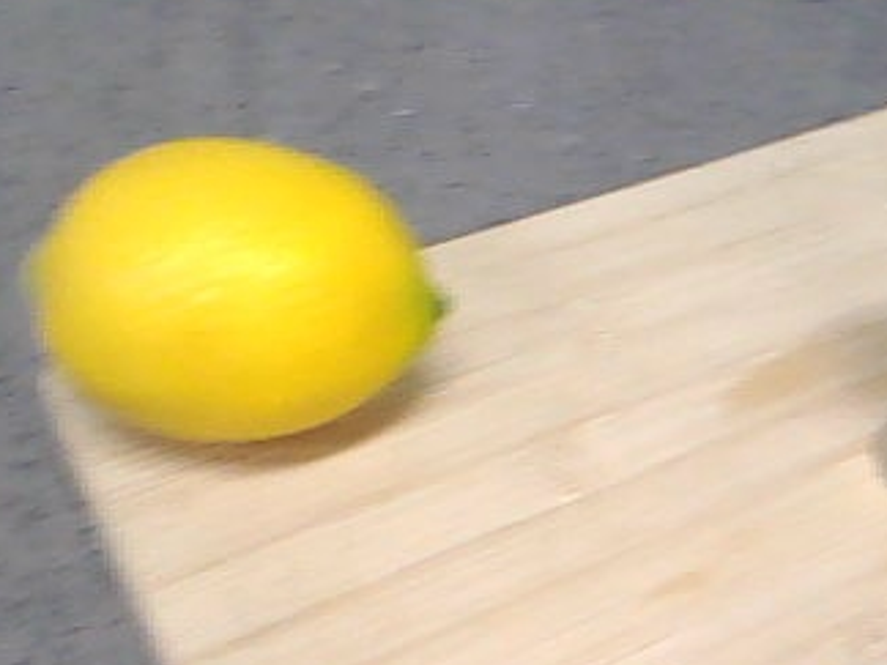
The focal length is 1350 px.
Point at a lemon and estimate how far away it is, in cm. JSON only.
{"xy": [228, 288], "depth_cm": 27.8}
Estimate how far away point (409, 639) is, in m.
0.287
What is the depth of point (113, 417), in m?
0.322
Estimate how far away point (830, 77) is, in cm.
48.4
